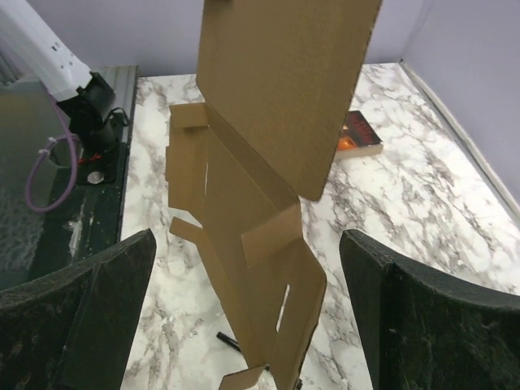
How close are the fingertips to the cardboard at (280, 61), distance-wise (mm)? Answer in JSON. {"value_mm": 103}
